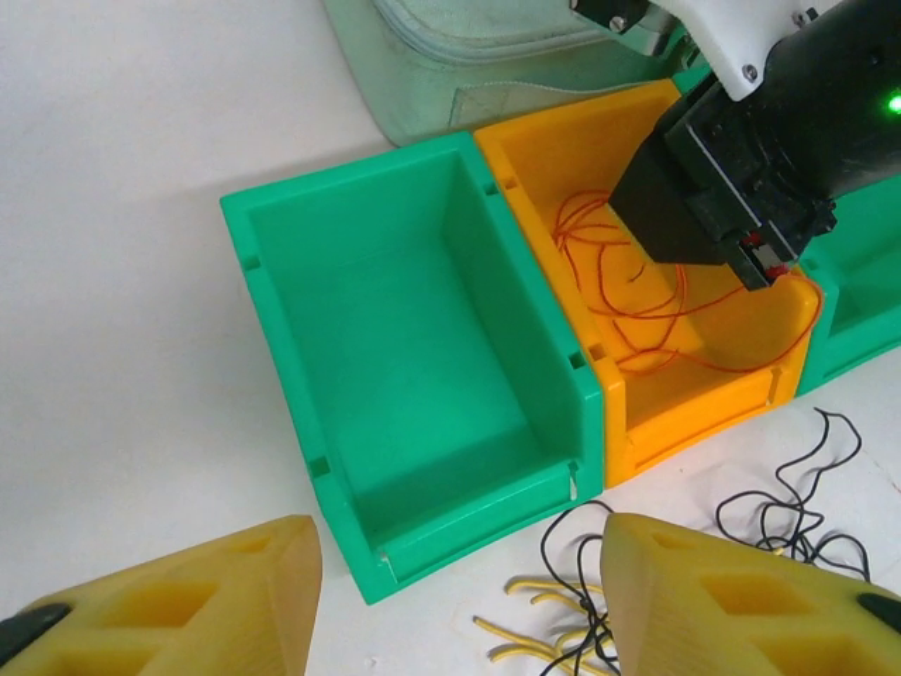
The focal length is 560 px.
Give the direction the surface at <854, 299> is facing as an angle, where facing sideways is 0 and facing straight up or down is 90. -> 34 degrees
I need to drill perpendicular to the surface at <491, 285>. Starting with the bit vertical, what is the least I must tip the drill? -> 89 degrees
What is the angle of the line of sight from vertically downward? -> 21 degrees
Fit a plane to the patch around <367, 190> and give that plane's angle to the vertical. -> 10 degrees
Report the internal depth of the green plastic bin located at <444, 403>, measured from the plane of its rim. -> 0.08 meters
